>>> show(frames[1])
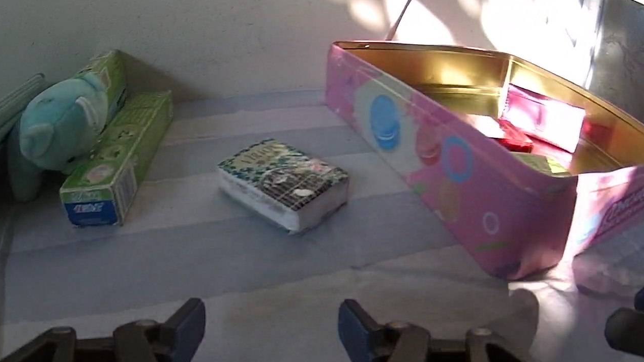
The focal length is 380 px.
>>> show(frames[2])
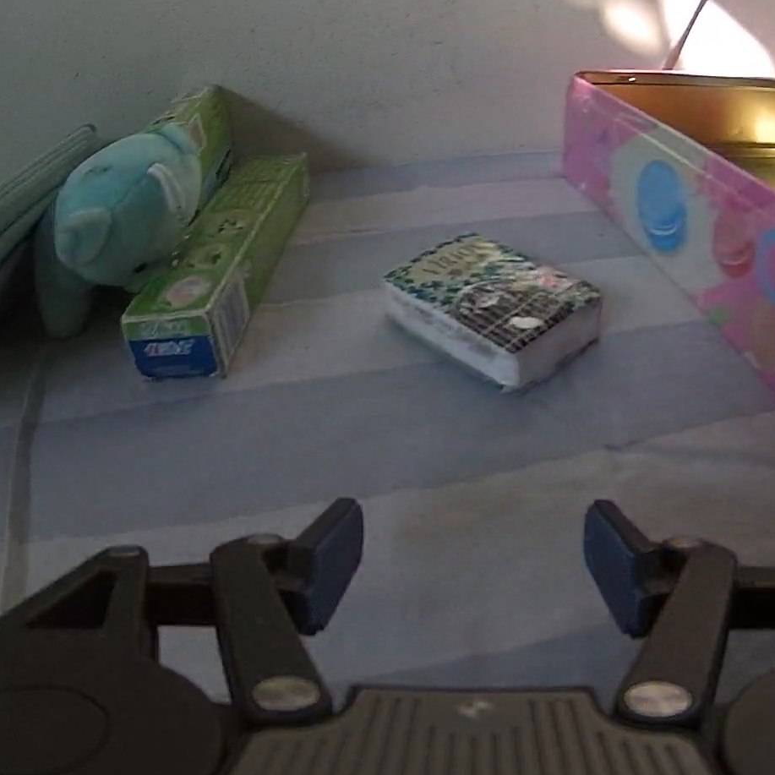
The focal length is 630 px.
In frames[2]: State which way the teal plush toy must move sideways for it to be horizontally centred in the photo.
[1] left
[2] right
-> 2
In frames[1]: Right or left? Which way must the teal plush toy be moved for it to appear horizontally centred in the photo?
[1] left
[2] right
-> 2
